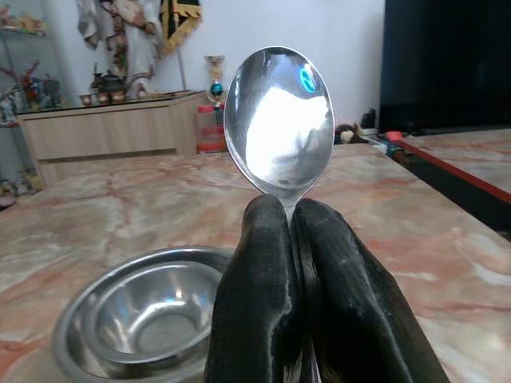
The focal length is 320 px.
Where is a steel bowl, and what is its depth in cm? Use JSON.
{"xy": [144, 316], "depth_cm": 28.5}
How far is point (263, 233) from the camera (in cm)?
7.2
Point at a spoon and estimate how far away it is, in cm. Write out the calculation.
Location: (279, 120)
Opposite edges: (241, 171), (317, 72)
Apparent span = √((317 − 241)² + (171 − 72)²) = 125 px
Actual span ≈ 4.9 cm
Distance = focal length × actual span ÷ apparent span = 320 × 4.9 ÷ 125 = 12.5 cm
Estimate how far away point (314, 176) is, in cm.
11.8
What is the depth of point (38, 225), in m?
0.55
